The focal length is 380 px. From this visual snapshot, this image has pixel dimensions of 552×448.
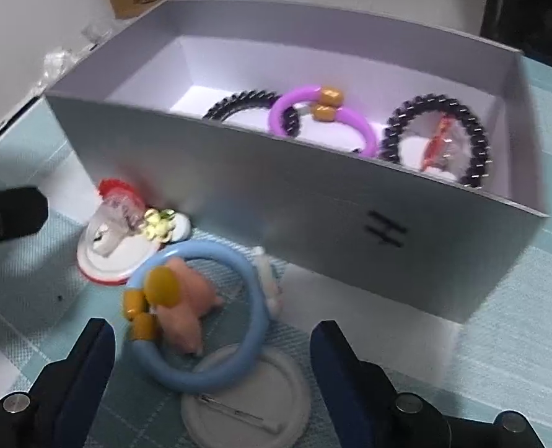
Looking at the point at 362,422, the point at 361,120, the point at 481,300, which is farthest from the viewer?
the point at 361,120

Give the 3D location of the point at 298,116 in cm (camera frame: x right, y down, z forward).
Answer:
(1.2, -5.5, 19.0)

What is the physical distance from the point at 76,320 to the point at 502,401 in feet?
0.548

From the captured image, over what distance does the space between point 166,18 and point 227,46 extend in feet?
0.123

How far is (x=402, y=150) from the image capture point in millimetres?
181

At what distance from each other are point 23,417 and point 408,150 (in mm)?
185

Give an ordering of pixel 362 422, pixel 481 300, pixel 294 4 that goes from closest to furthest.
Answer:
pixel 362 422 < pixel 481 300 < pixel 294 4

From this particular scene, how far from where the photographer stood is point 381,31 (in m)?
0.152

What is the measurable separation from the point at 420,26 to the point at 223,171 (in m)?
0.109

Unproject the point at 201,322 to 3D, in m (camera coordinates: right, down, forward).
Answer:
(-0.027, 0.036, 0.136)

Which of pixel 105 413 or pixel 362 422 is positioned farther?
pixel 105 413

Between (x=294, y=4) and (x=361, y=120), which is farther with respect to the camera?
(x=361, y=120)

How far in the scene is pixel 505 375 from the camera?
0.114 metres

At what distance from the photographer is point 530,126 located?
4.09 inches

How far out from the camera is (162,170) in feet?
0.447

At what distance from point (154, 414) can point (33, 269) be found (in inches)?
3.66

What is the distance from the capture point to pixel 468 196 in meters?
0.085

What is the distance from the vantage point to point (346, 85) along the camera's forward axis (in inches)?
7.19

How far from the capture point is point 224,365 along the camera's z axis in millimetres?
118

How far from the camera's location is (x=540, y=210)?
0.265 feet

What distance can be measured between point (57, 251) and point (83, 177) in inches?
1.88

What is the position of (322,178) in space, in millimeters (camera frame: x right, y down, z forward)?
(13, -12, 104)

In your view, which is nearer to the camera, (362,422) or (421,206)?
(362,422)
